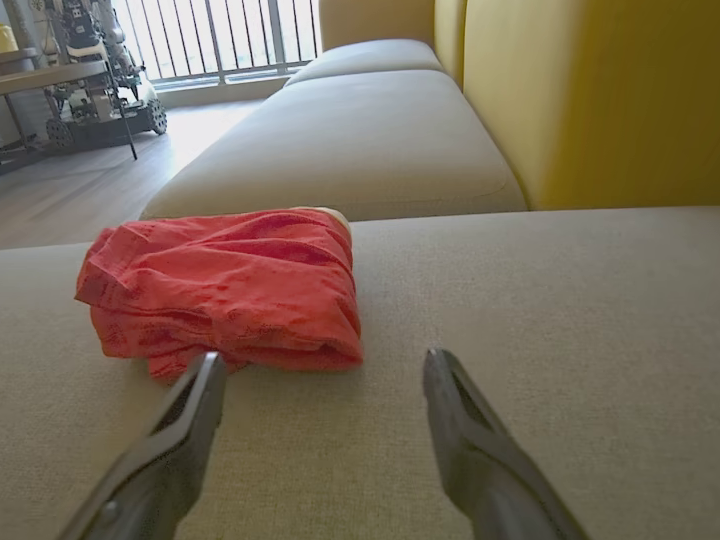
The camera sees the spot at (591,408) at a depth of 24.2 cm.
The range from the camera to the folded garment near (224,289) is 25.5 cm.
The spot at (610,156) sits 61.1 cm from the camera.
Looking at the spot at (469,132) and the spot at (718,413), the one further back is the spot at (469,132).
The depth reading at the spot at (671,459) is 21.5 cm.
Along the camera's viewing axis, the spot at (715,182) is 59.6 cm out.
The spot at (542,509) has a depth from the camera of 6.7 cm.
